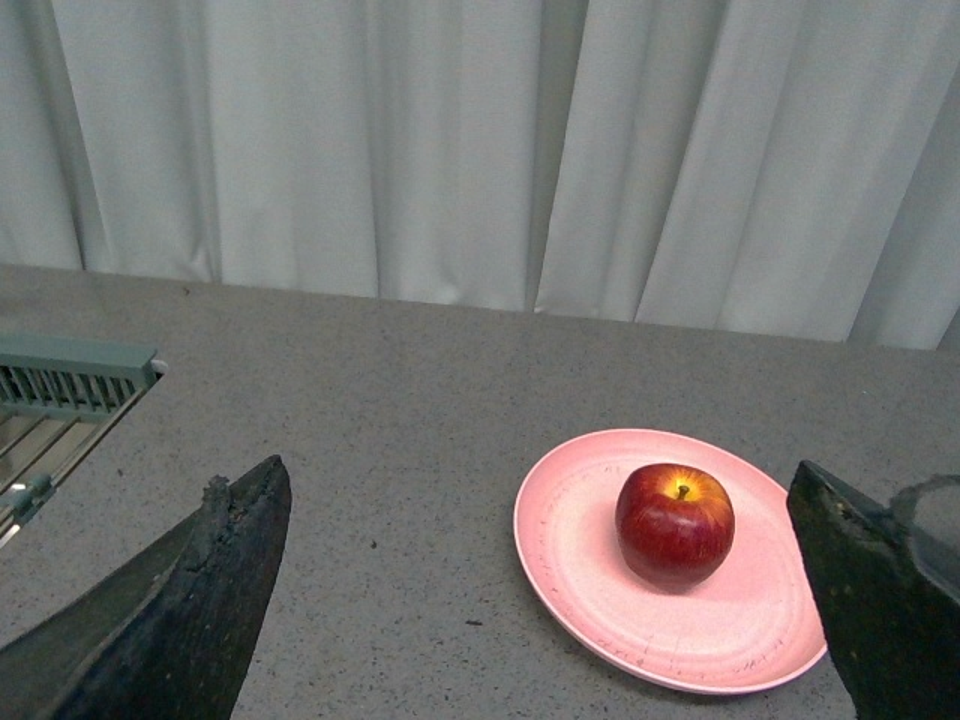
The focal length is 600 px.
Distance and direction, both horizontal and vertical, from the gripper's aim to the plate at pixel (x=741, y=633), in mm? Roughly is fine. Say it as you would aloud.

Right: one hundred sixty-four millimetres; down: two hundred eighty-one millimetres.

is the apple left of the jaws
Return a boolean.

False

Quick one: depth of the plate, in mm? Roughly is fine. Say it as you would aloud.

Three hundred ninety-three millimetres.

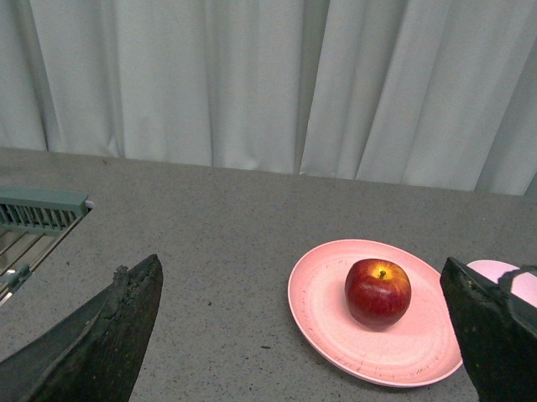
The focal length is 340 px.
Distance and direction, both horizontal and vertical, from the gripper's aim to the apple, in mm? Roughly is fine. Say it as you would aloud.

Right: one hundred seventeen millimetres; down: two hundred six millimetres.

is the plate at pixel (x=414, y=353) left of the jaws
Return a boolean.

False

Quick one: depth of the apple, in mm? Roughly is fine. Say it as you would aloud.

Three hundred eighty-seven millimetres.

